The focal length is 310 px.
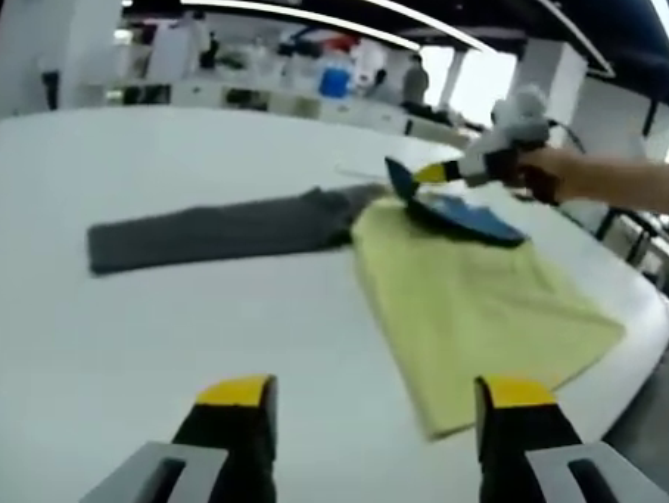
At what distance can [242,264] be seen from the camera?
29.5 centimetres

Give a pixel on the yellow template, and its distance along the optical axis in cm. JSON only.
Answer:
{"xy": [479, 300], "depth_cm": 31.3}

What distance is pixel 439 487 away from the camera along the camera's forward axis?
0.140 meters

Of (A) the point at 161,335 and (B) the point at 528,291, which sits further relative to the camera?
(B) the point at 528,291

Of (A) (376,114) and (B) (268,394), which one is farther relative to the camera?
(A) (376,114)

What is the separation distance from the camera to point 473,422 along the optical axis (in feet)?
0.599

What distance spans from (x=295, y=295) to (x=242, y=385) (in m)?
0.177

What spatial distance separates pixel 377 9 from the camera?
4823 millimetres

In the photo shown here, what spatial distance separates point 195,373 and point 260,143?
60.2 centimetres

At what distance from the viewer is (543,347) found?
260 mm

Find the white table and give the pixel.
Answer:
(65,344)

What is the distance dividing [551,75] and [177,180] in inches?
185.66

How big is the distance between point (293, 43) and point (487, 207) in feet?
20.473

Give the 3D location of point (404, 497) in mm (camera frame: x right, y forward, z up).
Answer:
(34, 134, -140)

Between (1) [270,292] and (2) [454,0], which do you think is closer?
(1) [270,292]

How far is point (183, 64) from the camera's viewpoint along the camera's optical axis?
1809 mm

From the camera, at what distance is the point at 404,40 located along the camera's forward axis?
211.77 inches

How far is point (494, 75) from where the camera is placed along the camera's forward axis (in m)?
4.410

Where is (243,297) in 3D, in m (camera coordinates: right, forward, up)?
(-0.078, 0.257, -0.038)
